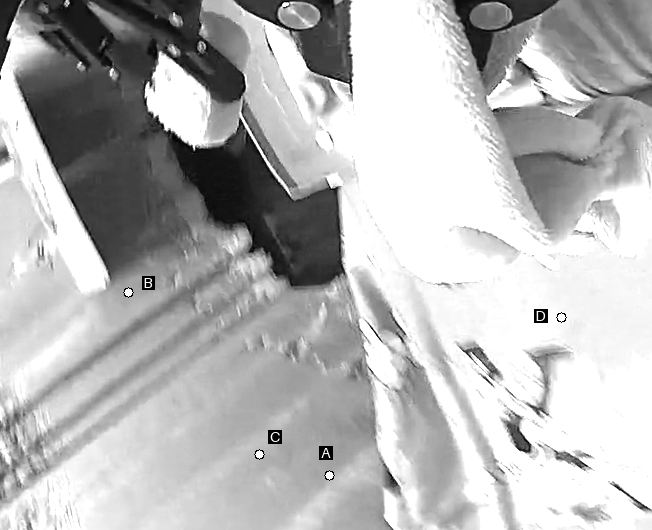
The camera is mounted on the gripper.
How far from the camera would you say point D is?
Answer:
roughly 36.9 cm
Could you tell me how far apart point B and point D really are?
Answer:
roughly 167.2 cm
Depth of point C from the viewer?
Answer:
roughly 96.9 cm
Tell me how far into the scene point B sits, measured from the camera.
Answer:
roughly 179.8 cm
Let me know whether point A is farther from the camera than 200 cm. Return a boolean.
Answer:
false
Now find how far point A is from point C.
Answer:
roughly 16.5 cm
